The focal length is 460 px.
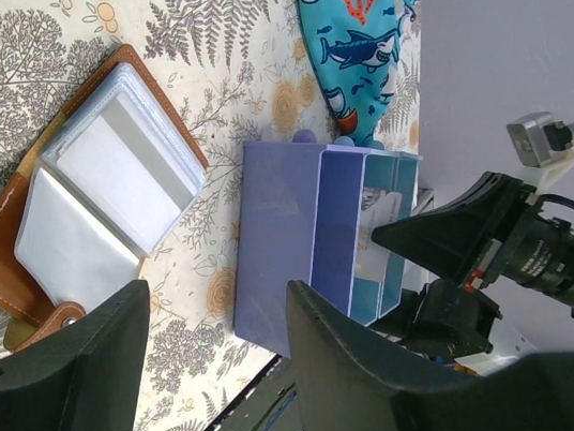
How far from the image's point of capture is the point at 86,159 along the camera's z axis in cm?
23.1

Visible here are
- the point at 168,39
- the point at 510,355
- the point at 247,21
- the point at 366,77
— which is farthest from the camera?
the point at 510,355

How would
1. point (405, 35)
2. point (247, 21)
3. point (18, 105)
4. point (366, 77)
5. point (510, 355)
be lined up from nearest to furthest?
point (18, 105)
point (247, 21)
point (366, 77)
point (510, 355)
point (405, 35)

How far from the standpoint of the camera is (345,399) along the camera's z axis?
3.16 inches

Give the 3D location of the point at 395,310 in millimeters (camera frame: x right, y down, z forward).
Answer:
(128, 114, 573)

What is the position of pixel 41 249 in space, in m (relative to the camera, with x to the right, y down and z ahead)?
(-0.120, 0.016, 0.210)

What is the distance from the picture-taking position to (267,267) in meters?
0.37

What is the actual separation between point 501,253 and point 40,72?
362 millimetres

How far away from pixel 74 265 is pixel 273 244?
0.539 ft

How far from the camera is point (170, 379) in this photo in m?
0.33

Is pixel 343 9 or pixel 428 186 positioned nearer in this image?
pixel 343 9

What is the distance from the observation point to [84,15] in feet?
0.77

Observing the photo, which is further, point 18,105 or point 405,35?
point 405,35

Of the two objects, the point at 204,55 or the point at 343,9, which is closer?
the point at 204,55

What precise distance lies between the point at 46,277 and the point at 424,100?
72.1 cm

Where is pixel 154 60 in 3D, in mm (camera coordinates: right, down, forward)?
(-83, -97, 282)

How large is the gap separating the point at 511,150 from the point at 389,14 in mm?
443

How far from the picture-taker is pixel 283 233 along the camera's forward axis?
1.163 ft

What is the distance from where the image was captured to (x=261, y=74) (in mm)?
379

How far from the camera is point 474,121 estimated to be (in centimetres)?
78.0

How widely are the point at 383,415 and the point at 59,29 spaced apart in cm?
24.2

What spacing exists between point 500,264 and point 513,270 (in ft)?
0.08

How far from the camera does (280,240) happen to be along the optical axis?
1.170 feet
